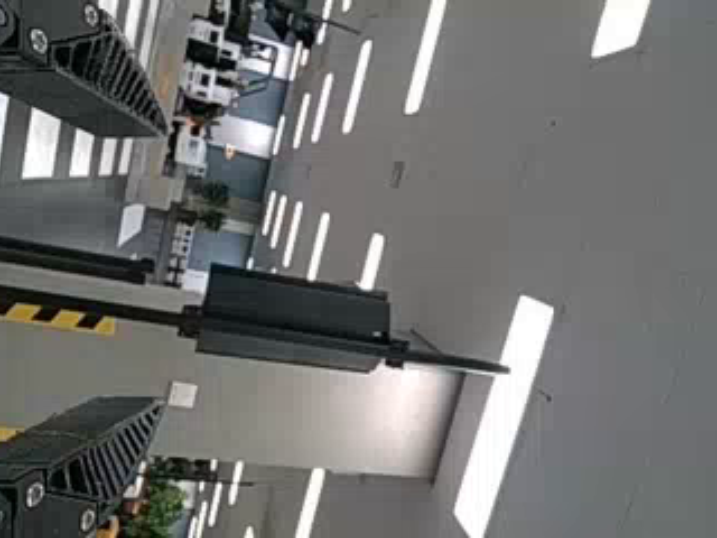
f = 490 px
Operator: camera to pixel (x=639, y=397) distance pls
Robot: 69.4 inches
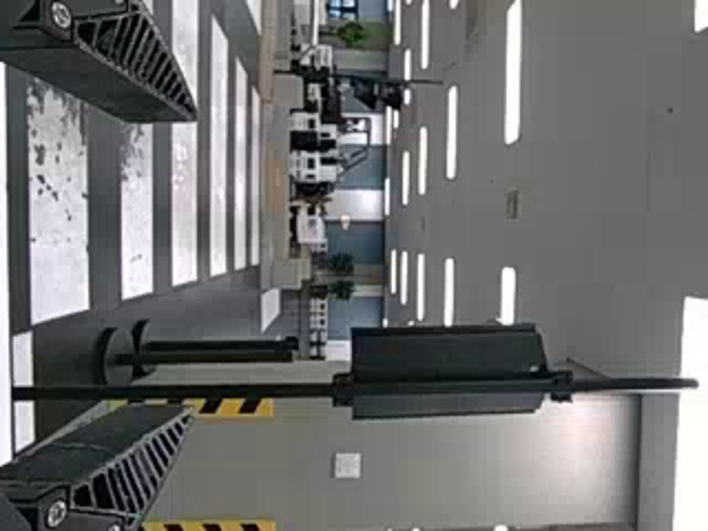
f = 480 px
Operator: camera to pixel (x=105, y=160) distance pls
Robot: 90.0 inches
